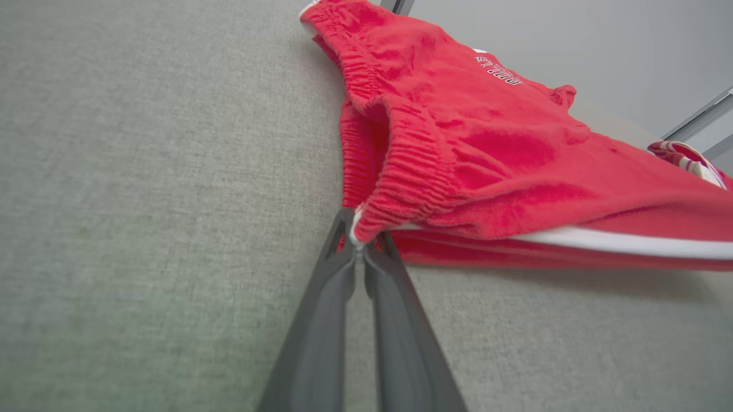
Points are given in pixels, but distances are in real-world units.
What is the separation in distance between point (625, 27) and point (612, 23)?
0.04 m

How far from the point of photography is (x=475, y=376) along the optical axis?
11.0 cm

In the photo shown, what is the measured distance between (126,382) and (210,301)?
30 mm

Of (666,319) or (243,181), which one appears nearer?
(243,181)

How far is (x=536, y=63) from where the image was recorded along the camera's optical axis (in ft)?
2.23

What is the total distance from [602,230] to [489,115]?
8.5cm

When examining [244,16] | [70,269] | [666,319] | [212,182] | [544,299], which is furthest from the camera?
[244,16]

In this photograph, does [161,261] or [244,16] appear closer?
[161,261]

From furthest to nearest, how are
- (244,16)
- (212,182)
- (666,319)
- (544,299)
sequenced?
(244,16) → (666,319) → (544,299) → (212,182)

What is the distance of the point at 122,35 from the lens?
15.3 centimetres

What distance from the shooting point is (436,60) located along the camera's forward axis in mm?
203

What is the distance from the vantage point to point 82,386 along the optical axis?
7.1 cm

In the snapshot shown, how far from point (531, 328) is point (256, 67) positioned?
0.683 ft

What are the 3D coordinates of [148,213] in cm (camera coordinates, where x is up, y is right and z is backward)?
(-0.6, -8.0, -10.1)

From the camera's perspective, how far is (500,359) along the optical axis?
117 millimetres

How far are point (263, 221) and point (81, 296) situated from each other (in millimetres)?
60

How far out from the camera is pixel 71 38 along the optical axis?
0.14m

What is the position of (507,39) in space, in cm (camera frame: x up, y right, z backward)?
(36.5, 32.9, -63.2)

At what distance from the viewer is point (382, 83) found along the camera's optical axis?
161 mm

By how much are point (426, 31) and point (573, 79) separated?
2.436 ft

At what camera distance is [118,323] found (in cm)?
8.1

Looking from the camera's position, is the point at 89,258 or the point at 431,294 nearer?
the point at 89,258

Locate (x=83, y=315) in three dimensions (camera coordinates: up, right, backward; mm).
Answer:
(-35, -84, -79)
